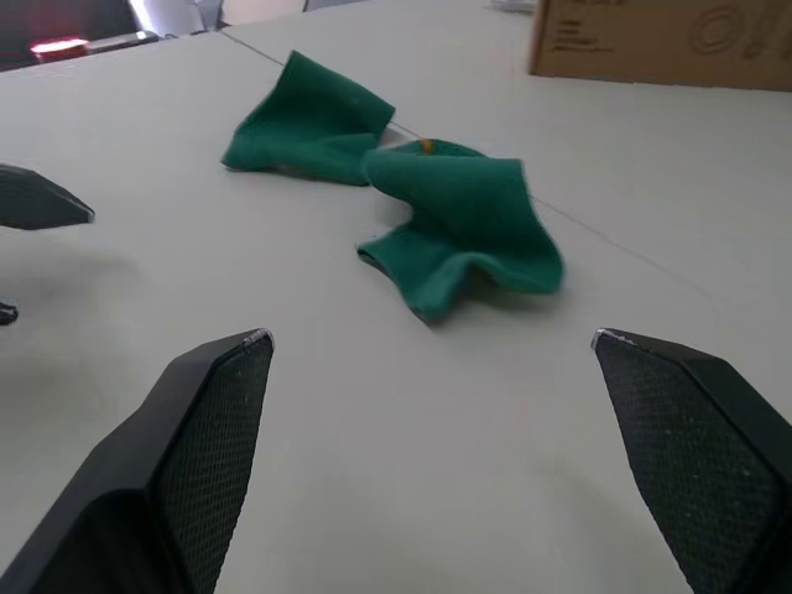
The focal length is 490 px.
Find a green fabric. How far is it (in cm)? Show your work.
Location: (314, 129)
Opposite edges: (293, 173), (342, 75)
Span in the image = √((342 - 293)² + (173 - 75)²) = 110 px
Actual span ≈ 8.2 cm
Distance from the camera = focal length × actual span / span in the image = 490 × 8.2 / 110 = 36.5 cm
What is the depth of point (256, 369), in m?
0.09
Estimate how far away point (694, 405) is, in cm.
7.0
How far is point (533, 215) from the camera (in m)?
0.23
